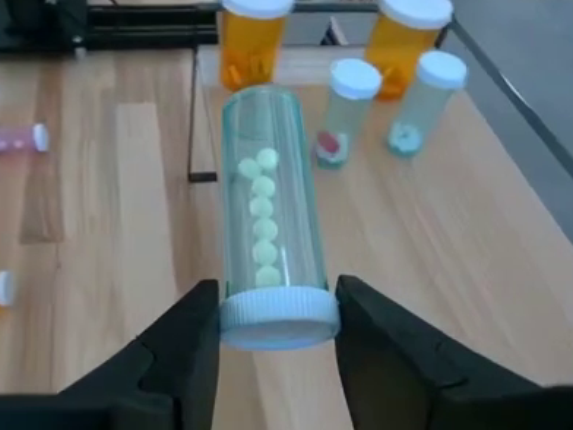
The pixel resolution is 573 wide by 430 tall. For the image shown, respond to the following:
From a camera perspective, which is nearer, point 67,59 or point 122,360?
point 122,360

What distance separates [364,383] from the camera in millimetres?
87

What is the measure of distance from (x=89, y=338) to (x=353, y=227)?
8.63 inches

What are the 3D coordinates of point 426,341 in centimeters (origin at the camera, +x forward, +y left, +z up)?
(7.6, -2.1, -2.0)

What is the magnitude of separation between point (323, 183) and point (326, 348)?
0.341 ft

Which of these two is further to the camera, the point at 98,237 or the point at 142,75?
the point at 142,75

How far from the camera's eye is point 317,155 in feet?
0.97

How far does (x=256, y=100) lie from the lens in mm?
132

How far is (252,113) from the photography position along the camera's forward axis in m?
0.13

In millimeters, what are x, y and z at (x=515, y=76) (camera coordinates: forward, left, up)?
(2287, -1030, 629)

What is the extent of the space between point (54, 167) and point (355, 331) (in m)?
0.43

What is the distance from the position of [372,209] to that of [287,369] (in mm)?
113

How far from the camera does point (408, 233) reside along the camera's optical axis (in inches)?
11.06

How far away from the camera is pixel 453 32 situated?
245.6 centimetres

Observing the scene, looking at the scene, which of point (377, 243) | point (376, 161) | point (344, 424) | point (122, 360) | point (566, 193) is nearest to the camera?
point (122, 360)

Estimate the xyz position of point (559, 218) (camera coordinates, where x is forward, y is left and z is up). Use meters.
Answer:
(1.743, -0.928, -0.013)

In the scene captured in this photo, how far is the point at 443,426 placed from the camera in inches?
2.48

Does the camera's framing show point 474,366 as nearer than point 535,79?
Yes

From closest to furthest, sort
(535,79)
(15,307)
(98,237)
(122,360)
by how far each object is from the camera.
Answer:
(122,360) → (15,307) → (98,237) → (535,79)

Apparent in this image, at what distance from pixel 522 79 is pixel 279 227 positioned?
2.49 meters

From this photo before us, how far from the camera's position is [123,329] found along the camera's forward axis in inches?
14.01

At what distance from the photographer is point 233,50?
12.17 inches

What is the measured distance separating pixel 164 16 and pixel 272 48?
0.36 m
